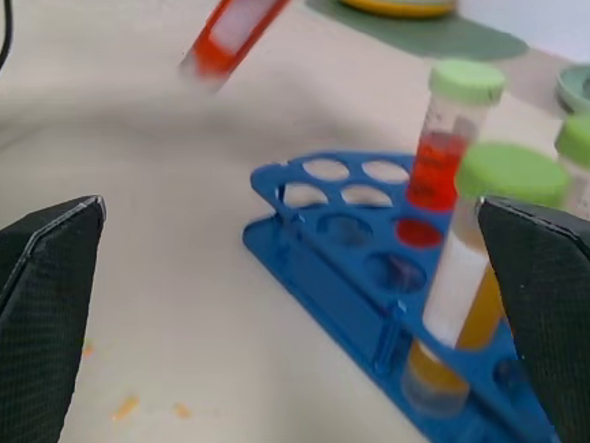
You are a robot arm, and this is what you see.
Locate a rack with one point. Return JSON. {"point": [359, 254]}
